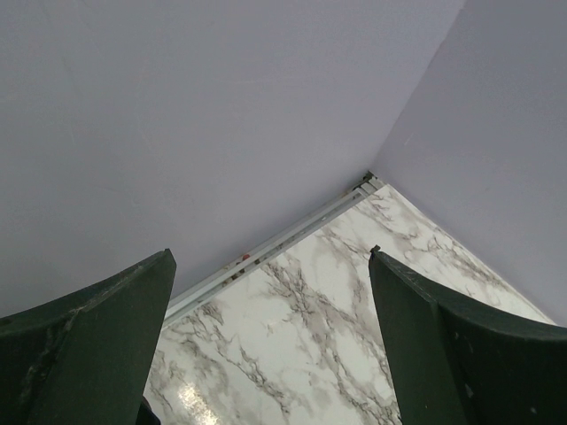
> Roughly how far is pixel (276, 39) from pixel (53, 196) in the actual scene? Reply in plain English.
Pixel (53, 196) lies at a distance from pixel (276, 39) of about 8.8 inches.
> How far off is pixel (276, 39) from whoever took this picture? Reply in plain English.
Pixel (276, 39) is at a depth of 12.0 inches.
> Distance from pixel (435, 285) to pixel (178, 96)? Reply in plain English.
The distance from pixel (178, 96) to pixel (435, 285) is 9.6 inches.
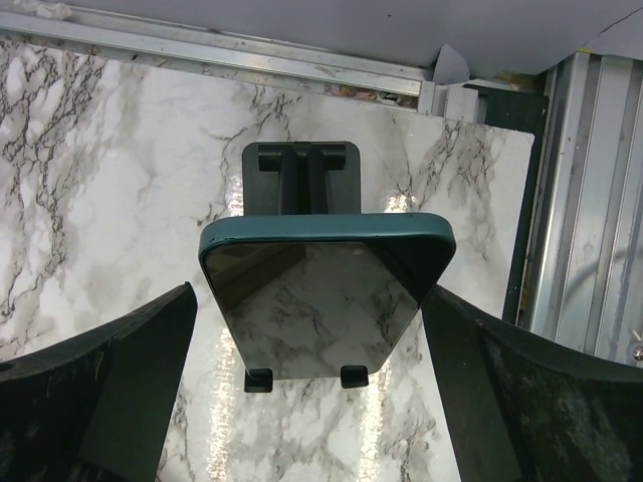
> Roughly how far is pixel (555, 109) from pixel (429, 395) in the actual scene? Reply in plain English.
Pixel (429, 395) lies at a distance from pixel (555, 109) of about 8.2 inches.
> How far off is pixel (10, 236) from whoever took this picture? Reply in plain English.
Pixel (10, 236) is at a depth of 9.1 inches.
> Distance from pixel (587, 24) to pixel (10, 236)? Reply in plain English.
The distance from pixel (10, 236) to pixel (587, 24) is 13.9 inches.
